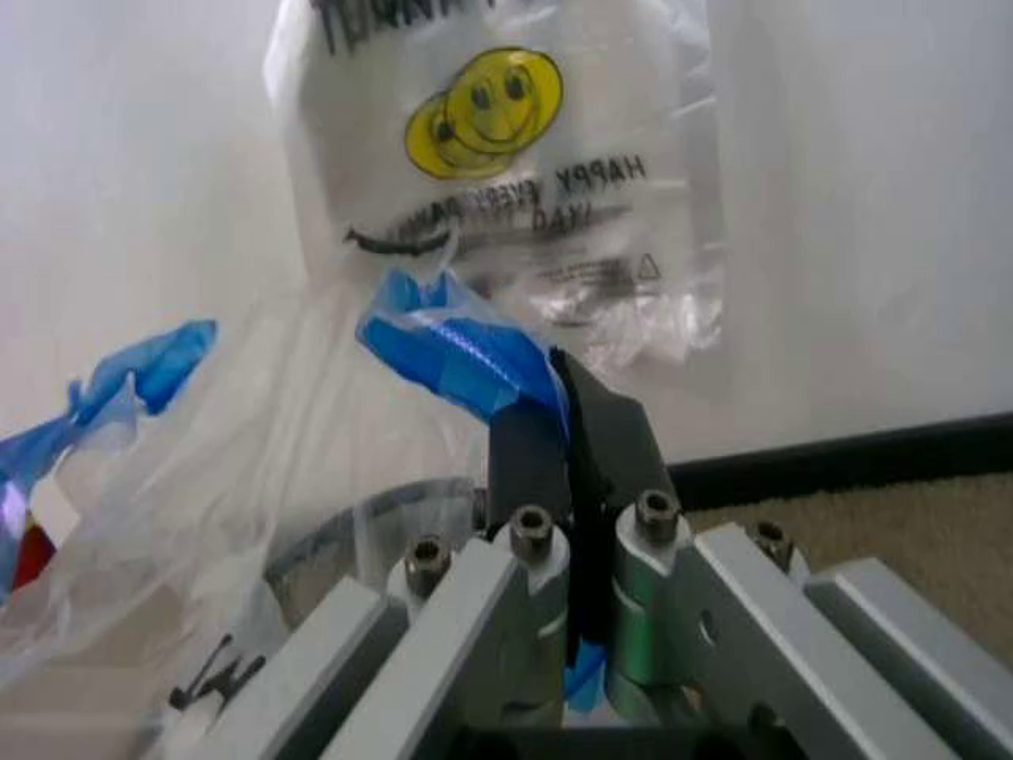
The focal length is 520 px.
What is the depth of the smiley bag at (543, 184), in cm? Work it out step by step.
Real span ≈ 31.2 cm
Edge pixels: (293, 184), (719, 184)
Span in pixels = 719 − 293 = 426 px
Distance = focal length × real span / span in pixels = 520 × 31.2 / 426 = 38.1 cm
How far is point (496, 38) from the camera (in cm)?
38.5
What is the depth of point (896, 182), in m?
0.41
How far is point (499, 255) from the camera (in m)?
0.46
